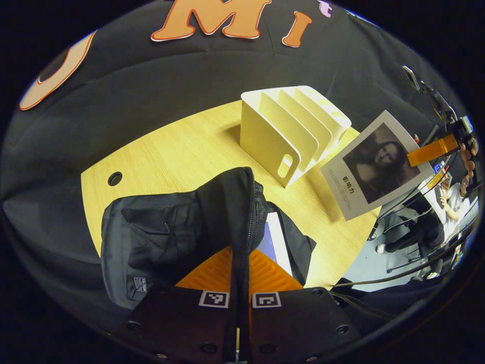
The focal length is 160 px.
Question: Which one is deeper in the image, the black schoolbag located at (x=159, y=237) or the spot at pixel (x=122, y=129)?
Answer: The spot at pixel (x=122, y=129)

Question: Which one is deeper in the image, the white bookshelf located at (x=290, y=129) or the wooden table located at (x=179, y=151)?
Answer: The wooden table

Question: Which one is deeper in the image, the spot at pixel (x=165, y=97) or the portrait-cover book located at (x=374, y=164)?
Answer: The spot at pixel (x=165, y=97)

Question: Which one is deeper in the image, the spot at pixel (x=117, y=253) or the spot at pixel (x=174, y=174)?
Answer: The spot at pixel (x=174, y=174)

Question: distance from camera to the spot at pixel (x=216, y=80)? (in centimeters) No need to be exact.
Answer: 50 cm

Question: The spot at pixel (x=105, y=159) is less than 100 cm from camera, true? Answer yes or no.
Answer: Yes

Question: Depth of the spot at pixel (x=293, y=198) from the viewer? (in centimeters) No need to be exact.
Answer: 43 cm

